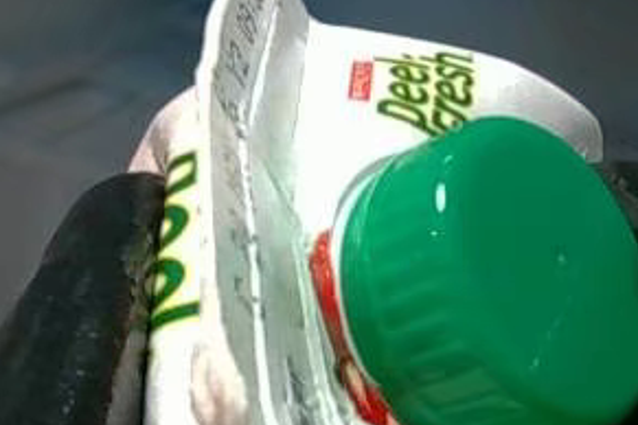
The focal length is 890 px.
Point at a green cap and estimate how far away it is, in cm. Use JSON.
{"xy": [496, 318], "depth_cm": 6.8}
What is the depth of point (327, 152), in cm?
9.2
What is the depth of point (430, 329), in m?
0.068
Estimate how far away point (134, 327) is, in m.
0.069
